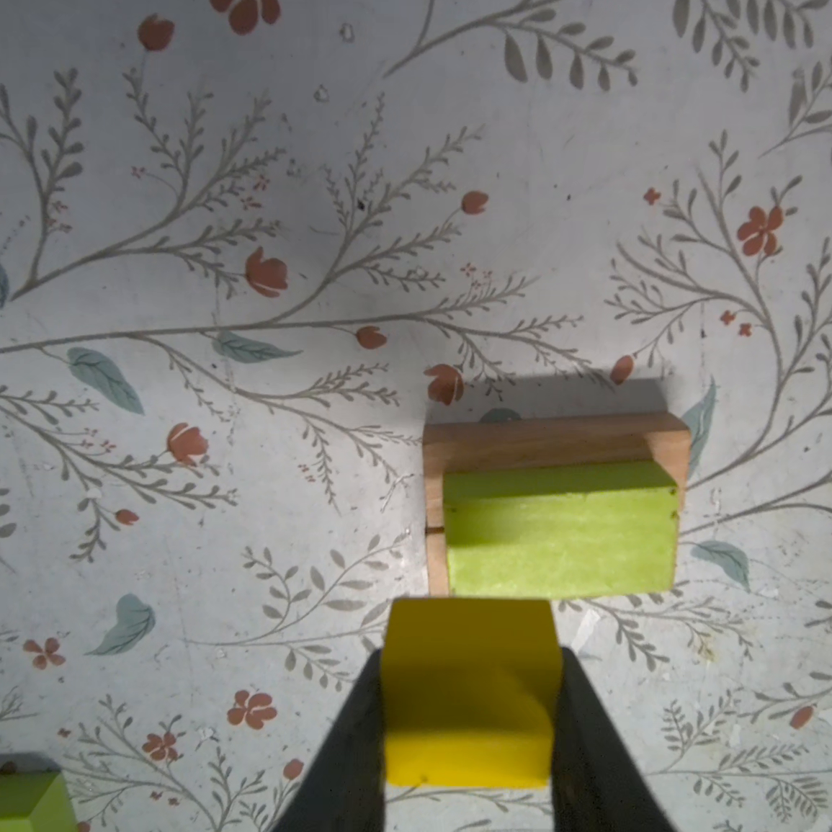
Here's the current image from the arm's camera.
Prompt: If you read the image row by row starting at the bottom edge, which of the lime-green block at (0,803) or the green block at (562,530) comes up first?
A) the green block
B) the lime-green block
Response: B

Prompt: Suppose a fan blew on the lime-green block at (0,803) from the side that faces the centre of the picture. Which way would it get pushed, right or left?
A) right
B) left
Response: B

Prompt: With the origin at the lime-green block at (0,803) and x increasing to the right in the image, is the green block at (562,530)'s x coordinate negative or positive?
A) negative
B) positive
Response: B

Prompt: To move the green block at (562,530) away from the middle of the image, do I slide it left or right?
A) left
B) right
Response: B

Prompt: If an editor dragged the two together until they overlapped, respecting occlusion by depth, which of the yellow block at (470,656) or the lime-green block at (0,803) would stay fully visible?
A) the yellow block
B) the lime-green block
Response: A

Prompt: Cropping away the upper part of the picture bit by bit, which of the yellow block at (470,656) or the lime-green block at (0,803) is the last to remain?
A) the yellow block
B) the lime-green block
Response: B

